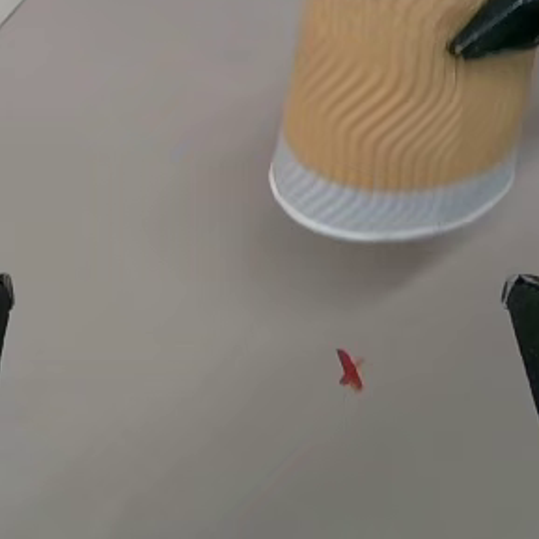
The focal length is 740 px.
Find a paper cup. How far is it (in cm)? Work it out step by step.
Pixel: (400, 131)
Endpoints: (301, 37), (530, 80)
Apparent size = sqrt((530 - 301)^2 + (80 - 37)^2) = 233 px
Physical size ≈ 6.4 cm
Depth = focal length * physical size / apparent size = 740 * 6.4 / 233 = 20.3 cm
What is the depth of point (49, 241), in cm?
29.0
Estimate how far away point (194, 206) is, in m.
0.293
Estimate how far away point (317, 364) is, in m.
0.250
